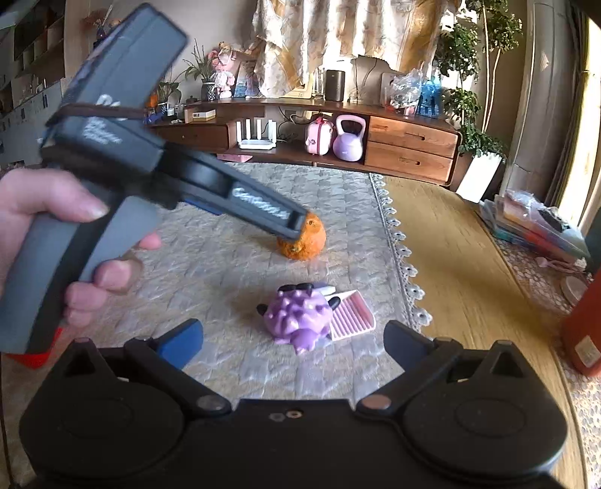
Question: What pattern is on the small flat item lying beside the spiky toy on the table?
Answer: Pink and white stripes.

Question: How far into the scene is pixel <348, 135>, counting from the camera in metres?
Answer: 1.45 m

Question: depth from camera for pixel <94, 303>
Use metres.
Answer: 0.12 m

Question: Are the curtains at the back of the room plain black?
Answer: No, they are light with a pattern.

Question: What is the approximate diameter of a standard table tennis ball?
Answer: About 40 millimetres.

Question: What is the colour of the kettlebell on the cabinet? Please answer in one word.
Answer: Purple

